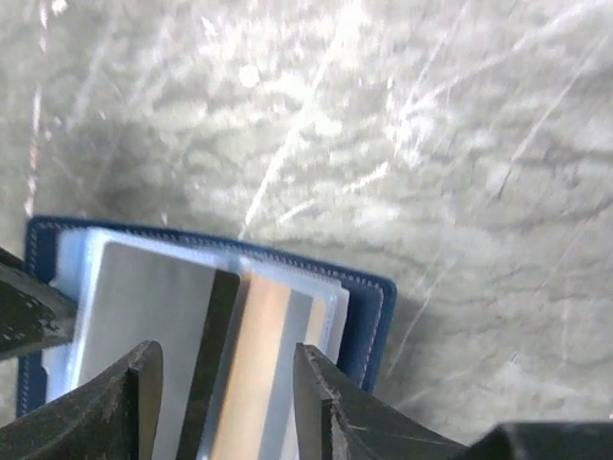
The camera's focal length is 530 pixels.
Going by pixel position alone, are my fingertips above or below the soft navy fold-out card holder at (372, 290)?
below
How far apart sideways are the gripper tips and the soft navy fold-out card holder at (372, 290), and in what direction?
right 2 in
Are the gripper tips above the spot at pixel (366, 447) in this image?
yes
